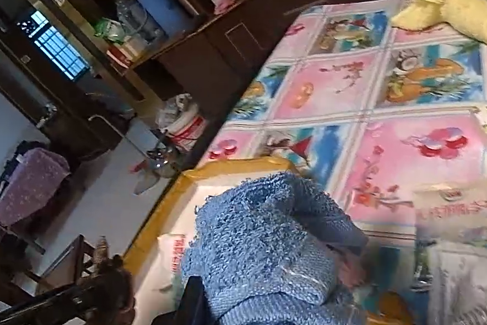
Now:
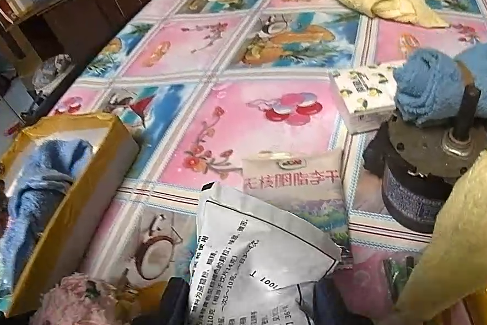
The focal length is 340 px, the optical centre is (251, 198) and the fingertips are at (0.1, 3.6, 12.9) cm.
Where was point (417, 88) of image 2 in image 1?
out of view
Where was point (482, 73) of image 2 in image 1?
out of view
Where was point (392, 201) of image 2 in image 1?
out of view
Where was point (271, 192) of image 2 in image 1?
[442, 223]
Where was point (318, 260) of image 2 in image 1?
out of view
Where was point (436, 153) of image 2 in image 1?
out of view
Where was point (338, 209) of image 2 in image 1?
out of view
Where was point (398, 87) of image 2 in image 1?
out of view
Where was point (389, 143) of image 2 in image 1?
out of view
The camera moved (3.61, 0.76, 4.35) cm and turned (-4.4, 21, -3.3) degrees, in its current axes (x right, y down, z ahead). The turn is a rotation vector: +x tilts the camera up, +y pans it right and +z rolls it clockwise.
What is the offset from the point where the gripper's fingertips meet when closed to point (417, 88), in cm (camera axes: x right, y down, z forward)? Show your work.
Match in image 1: out of view, so can't triangulate
Depth by eye ≈ 13.6 cm
Right of the camera ≈ 7.5 cm
Down from the camera ≈ -5.0 cm
From the fingertips = (right, down, depth) - fingertips = (7.5, -5.0, 13.6) - (0.1, 3.6, 12.9) = (7.4, -8.6, 0.7) cm
Between the fingers? no
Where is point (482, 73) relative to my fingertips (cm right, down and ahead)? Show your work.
Match in image 1: out of view, so can't triangulate
Depth by eye ≈ 12.6 cm
Right of the camera ≈ 11.0 cm
Down from the camera ≈ -5.9 cm
From the fingertips = (right, down, depth) - fingertips = (11.0, -5.9, 12.6) - (0.1, 3.6, 12.9) = (10.9, -9.5, -0.3) cm
Between the fingers? no
